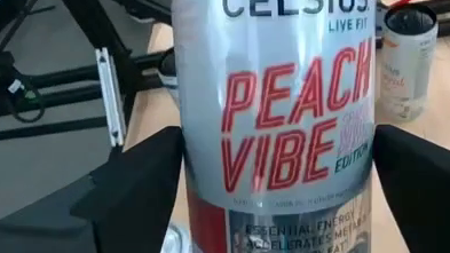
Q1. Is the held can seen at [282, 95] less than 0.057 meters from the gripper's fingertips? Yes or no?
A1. Yes

